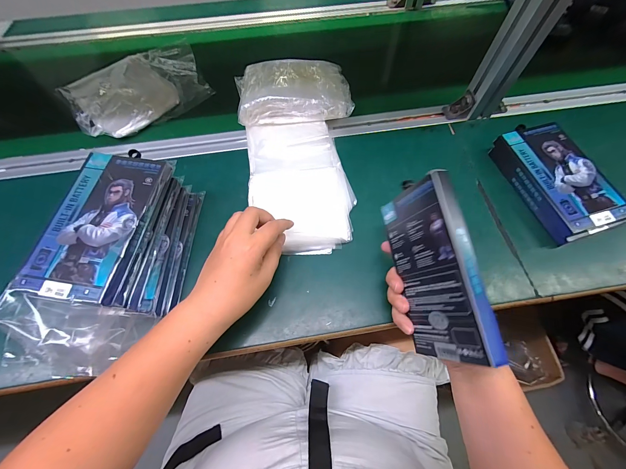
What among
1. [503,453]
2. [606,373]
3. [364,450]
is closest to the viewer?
[503,453]

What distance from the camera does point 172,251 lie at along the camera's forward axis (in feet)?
1.101

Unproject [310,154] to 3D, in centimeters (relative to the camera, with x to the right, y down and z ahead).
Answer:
(-0.3, -11.9, 40.8)

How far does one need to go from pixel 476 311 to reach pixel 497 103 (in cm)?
38.9

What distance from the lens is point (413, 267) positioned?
283mm

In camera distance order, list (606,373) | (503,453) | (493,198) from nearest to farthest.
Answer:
(503,453)
(493,198)
(606,373)

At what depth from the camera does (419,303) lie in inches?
11.13

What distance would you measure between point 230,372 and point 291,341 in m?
0.184

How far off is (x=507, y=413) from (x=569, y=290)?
0.193 metres

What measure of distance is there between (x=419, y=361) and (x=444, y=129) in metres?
0.369

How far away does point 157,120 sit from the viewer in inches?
17.88

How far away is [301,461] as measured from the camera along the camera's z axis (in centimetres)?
28.2

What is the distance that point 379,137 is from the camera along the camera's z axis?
45.1 centimetres

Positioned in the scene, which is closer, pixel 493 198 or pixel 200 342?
pixel 200 342

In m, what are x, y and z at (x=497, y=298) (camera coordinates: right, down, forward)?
(0.224, 0.078, 0.333)

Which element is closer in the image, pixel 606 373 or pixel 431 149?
pixel 431 149

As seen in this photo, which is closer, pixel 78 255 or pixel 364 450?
pixel 78 255

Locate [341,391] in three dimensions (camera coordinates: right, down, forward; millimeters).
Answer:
(42, 232, 406)

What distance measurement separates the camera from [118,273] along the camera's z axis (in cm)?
26.8

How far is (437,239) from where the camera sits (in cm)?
24.6

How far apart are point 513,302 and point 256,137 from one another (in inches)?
16.33

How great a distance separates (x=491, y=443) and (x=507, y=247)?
0.229 meters

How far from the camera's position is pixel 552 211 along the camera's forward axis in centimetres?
35.7
